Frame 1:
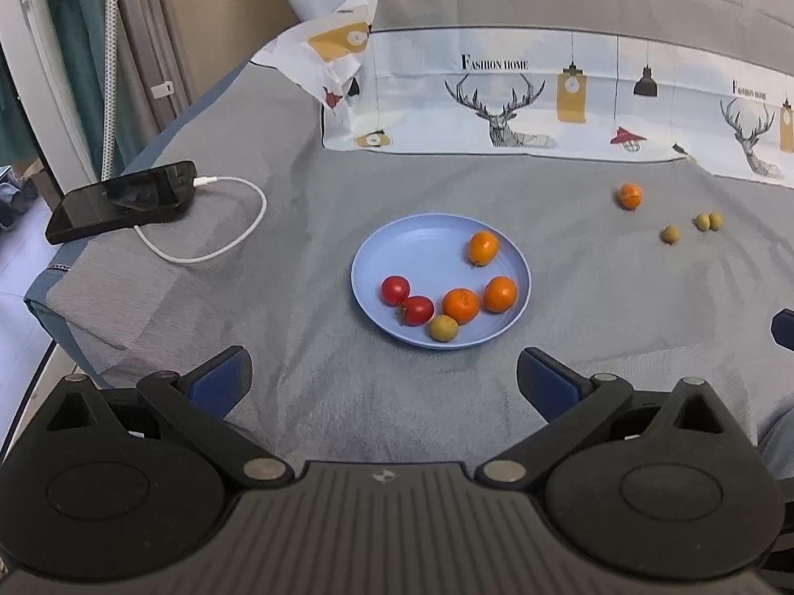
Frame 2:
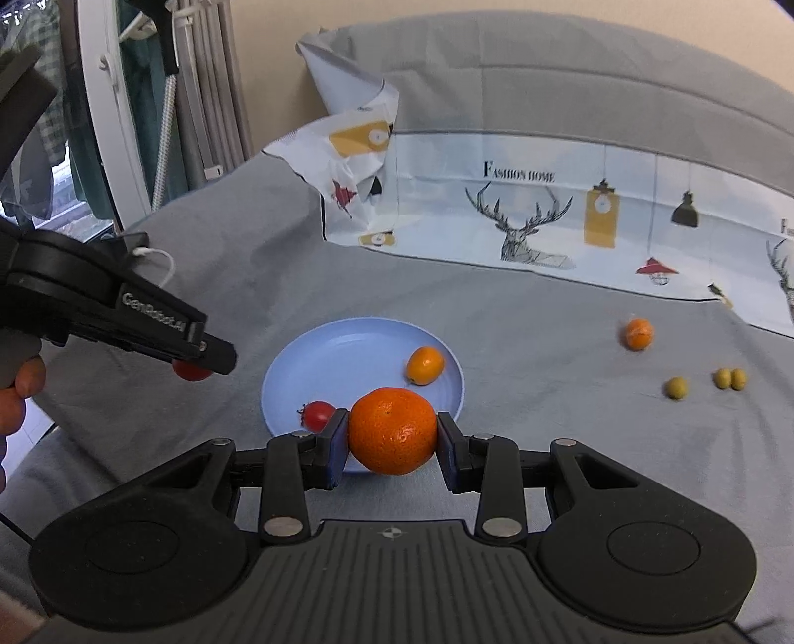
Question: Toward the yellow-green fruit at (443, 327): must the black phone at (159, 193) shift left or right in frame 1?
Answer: right

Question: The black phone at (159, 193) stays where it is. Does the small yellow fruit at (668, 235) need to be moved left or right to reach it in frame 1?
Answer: left

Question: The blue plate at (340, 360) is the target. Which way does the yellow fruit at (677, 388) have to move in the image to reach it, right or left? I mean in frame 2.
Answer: left

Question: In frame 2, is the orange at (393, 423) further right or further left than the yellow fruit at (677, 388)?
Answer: left

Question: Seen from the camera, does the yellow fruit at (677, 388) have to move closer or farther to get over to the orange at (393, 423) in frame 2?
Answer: closer

